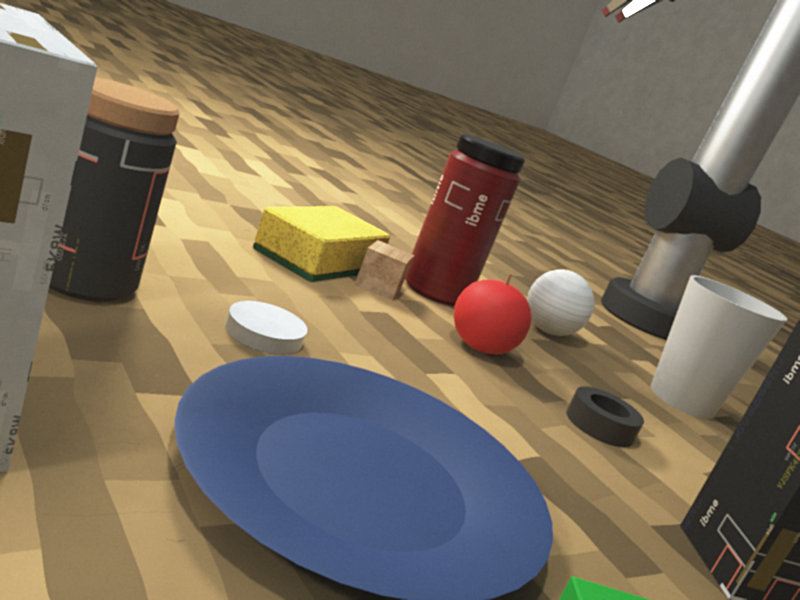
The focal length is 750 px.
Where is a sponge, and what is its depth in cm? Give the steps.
Location: (316, 241)
Edge pixels: (263, 212), (361, 264)
Size in pixels = sqrt((361 - 263)^2 + (264 - 212)^2) = 111 px
Physical size ≈ 10.1 cm
Distance from the camera = focal length * physical size / size in pixels = 750 * 10.1 / 111 = 68.2 cm
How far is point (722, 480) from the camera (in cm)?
44.5
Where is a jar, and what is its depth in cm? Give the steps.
Location: (115, 192)
Edge pixels: (93, 300), (140, 89)
Size in pixels = sqrt((140 - 93)^2 + (300 - 89)^2) = 216 px
Physical size ≈ 13.2 cm
Distance from the camera = focal length * physical size / size in pixels = 750 * 13.2 / 216 = 45.8 cm
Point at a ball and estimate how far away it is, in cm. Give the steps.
Location: (560, 302)
Edge pixels: (553, 271), (569, 334)
Size in pixels = sqrt((569 - 553)^2 + (334 - 271)^2) = 65 px
Physical size ≈ 6.3 cm
Distance from the camera = focal length * physical size / size in pixels = 750 * 6.3 / 65 = 72.7 cm
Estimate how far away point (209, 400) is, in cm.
38.4
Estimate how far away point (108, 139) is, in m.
0.426
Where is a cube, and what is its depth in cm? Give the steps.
Location: (384, 270)
Edge pixels: (374, 292), (393, 247)
Size in pixels = sqrt((393 - 374)^2 + (292 - 247)^2) = 49 px
Physical size ≈ 4.5 cm
Distance from the camera = focal length * physical size / size in pixels = 750 * 4.5 / 49 = 68.9 cm
